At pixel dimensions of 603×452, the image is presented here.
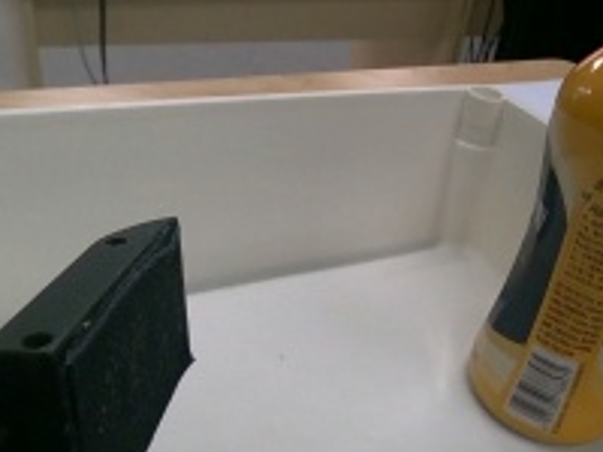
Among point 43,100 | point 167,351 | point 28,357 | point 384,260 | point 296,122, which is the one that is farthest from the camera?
point 43,100

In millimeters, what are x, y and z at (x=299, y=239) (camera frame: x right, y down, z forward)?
(0, 6, 300)

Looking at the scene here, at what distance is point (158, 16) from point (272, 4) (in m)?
0.286

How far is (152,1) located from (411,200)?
137.4cm

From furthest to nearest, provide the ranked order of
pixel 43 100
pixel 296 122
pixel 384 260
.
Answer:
pixel 43 100, pixel 384 260, pixel 296 122

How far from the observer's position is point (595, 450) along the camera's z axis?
0.743 feet

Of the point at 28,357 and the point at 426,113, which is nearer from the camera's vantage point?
the point at 28,357

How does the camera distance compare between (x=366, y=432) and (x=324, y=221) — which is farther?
(x=324, y=221)

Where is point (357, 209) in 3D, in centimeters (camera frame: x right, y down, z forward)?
(2.7, -0.8, 30.6)

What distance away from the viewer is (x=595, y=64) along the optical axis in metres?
0.181

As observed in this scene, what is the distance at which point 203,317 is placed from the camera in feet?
0.902

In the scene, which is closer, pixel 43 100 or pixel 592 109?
pixel 592 109

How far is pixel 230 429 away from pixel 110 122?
4.62 inches

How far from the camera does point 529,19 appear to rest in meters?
1.522

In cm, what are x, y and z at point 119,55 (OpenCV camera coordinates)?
(-41.9, -39.5, 157.8)

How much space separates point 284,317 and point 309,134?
7.8cm

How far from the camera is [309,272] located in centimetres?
30.6

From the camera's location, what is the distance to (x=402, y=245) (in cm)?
32.6

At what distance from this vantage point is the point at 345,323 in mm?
277

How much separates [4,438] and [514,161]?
26.9cm

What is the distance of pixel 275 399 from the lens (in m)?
0.240

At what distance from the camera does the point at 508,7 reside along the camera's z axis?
1592 mm

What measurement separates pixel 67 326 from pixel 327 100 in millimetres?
217
